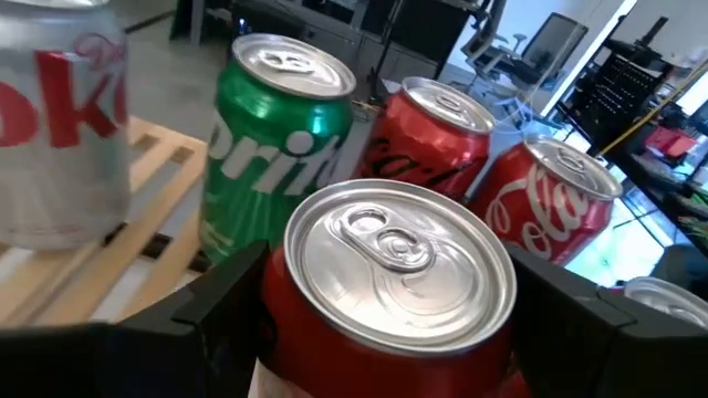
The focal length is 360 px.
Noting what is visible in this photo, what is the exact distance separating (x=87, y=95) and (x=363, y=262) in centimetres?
13.6

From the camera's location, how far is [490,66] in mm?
3585

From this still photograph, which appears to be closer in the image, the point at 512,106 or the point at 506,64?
the point at 506,64

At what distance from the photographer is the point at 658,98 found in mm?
1592

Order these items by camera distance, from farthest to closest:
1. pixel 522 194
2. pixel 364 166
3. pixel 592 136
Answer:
pixel 592 136 > pixel 364 166 > pixel 522 194

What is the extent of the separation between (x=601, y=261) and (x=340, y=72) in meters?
2.71

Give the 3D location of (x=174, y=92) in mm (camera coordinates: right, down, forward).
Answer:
(-1004, -603, 2029)

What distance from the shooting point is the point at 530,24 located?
3377 millimetres

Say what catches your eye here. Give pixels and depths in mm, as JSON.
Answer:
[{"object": "red can", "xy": [386, 289], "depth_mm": 76}]

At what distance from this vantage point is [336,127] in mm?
158

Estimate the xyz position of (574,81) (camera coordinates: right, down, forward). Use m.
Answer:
(1.280, -0.680, 2.066)

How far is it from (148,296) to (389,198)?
153mm

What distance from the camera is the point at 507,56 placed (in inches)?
140.52

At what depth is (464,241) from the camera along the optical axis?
0.09m

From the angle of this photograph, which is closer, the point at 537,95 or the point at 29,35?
the point at 29,35

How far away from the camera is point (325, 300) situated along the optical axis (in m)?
0.07

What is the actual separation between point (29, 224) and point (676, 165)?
2.29 metres

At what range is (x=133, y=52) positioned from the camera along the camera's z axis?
2.23 metres
